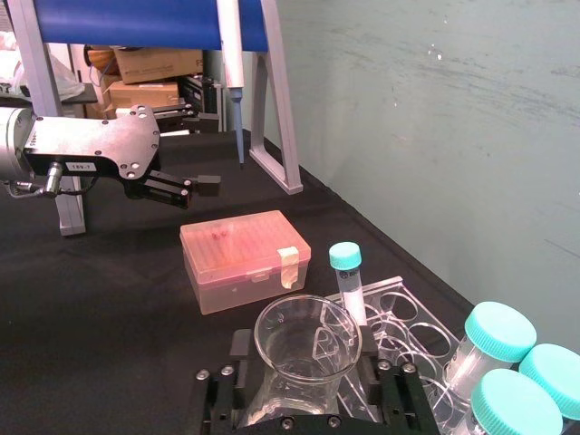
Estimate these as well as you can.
Input: Depth of the point at [126, 360] from the viewer in inches?
Output: 11.6 inches
Input: Could you estimate how far the blue panel at pixel [127, 24] is from the camera in inches?
Output: 15.4 inches
Input: Based on this photo, what's the distance between the blue panel at pixel [127, 24] and the point at [449, 117] in inches?
Output: 21.7 inches
Input: What distance separates the point at [253, 100] from the camera in inches?
Output: 22.8 inches
Input: Estimate the camera's range to the point at [449, 117]. Use inches.
Output: 26.1 inches
Input: checking depth order, the point at [234, 71] or the point at [203, 63] nearer the camera?
Output: The point at [234, 71]
